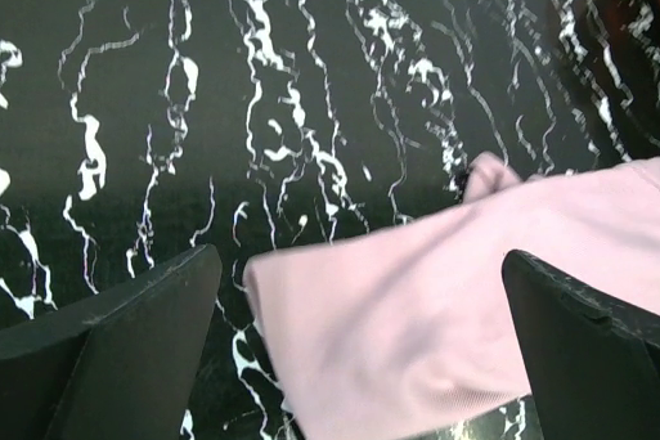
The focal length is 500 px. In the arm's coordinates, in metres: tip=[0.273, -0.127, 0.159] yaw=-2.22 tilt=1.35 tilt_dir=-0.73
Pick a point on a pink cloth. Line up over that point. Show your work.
Pink cloth: at (386, 323)
Spot straight below the gripper: (266, 348)
Offset right in the image ≈ 0.065 m
Offset up in the image ≈ 0.017 m
Image right, in the arm's axes = (cos(yaw), sin(yaw)) = (cos(-2.22), sin(-2.22)) = (-0.605, -0.797)
Image up, in the arm's axes = (-sin(yaw), cos(yaw)) = (0.797, -0.605)
Move = offset right × image right + offset up × image up = 0.065 × (-0.605, -0.797) + 0.017 × (0.797, -0.605) = (-0.026, -0.062) m
New position = tip + move = (0.273, -0.127) + (-0.026, -0.062) = (0.247, -0.189) m
Length of the move = √((-0.026)² + (-0.062)²) = 0.067 m
Lined up to begin with (within 0.02 m)? 0.067 ≥ 0.02, so no
